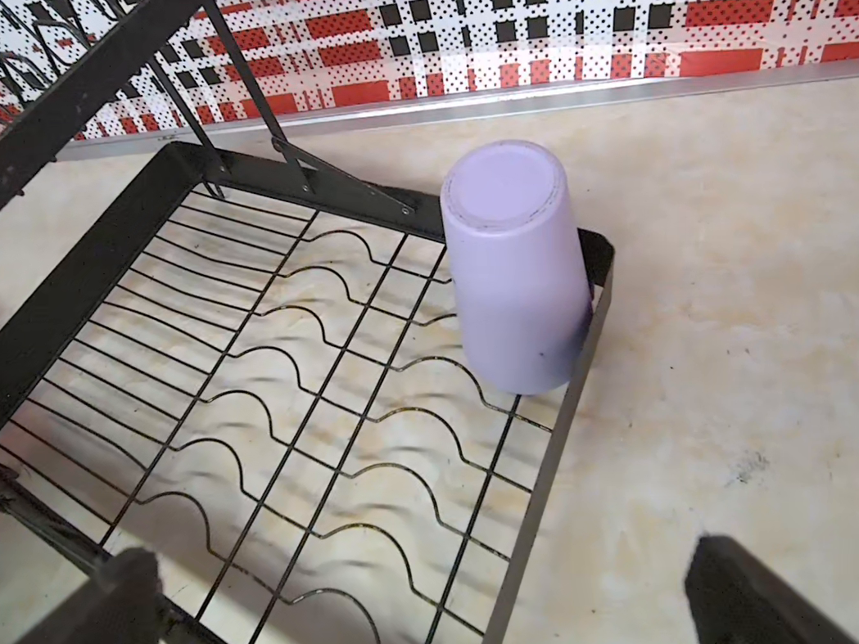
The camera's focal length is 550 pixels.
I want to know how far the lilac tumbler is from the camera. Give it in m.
0.266 meters
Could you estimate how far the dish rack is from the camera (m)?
0.405 meters
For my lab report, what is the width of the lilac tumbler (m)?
0.068 meters
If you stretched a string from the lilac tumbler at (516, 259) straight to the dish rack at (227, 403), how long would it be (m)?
0.252 meters
